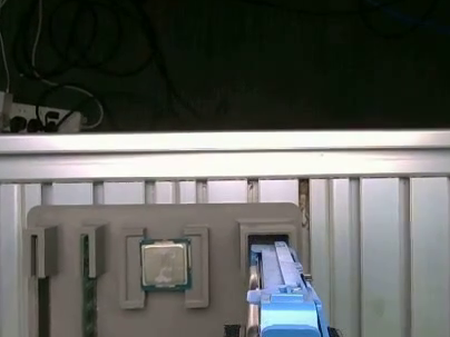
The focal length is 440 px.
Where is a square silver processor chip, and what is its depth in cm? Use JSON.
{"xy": [165, 257], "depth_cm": 32.2}
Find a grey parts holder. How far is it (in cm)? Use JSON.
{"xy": [100, 329], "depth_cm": 33.1}
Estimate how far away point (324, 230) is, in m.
0.348
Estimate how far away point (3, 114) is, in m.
1.143
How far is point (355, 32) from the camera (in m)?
1.205
